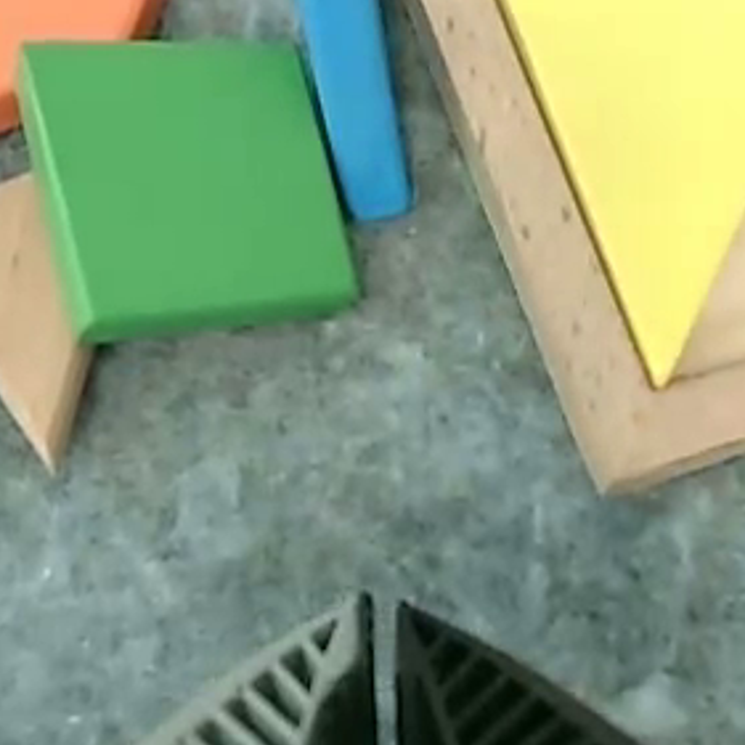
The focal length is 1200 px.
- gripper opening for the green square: 3.4 centimeters
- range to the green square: 14.7 centimeters
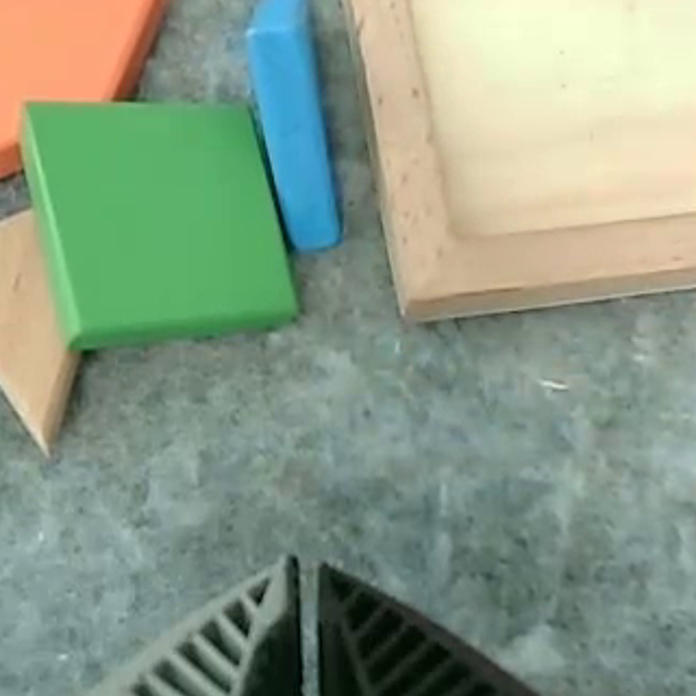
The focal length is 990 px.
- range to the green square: 15.2 centimeters
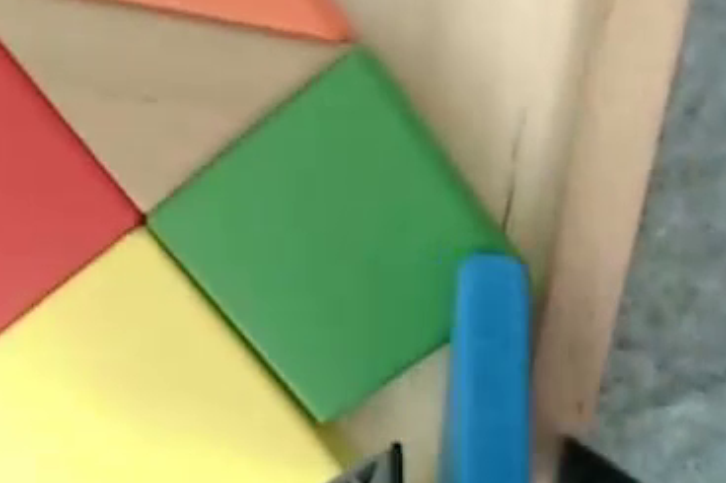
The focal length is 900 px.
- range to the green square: 10.9 centimeters
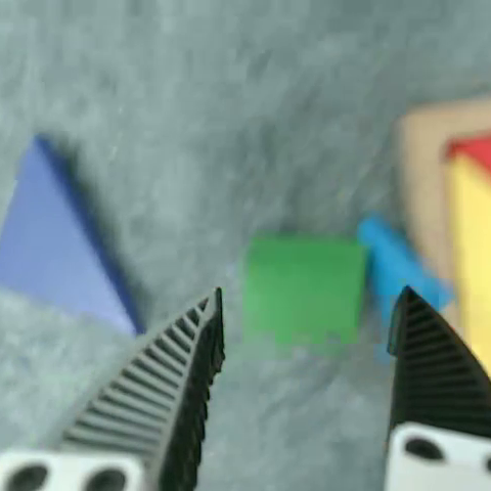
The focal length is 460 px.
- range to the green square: 12.6 centimeters
